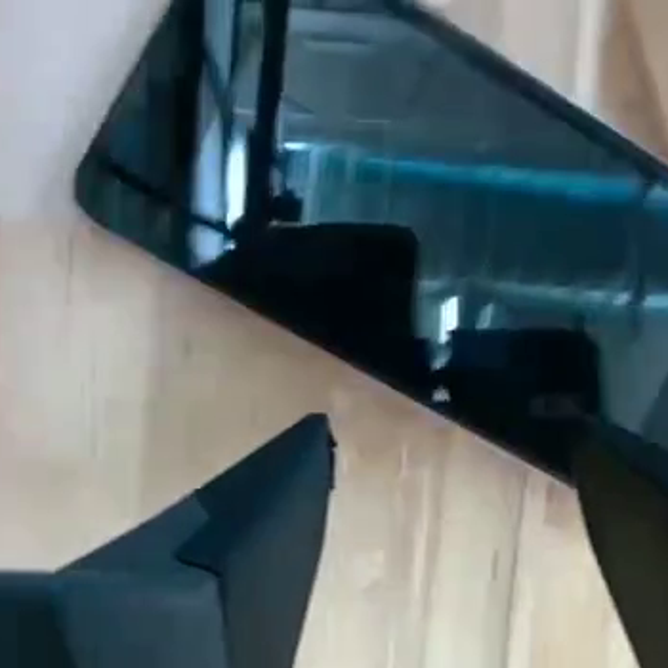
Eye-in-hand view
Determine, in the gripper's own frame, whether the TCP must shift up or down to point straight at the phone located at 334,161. up
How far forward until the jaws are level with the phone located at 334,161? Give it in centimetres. 4.3 cm
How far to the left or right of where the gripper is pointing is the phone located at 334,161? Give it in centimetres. 2.7 cm left
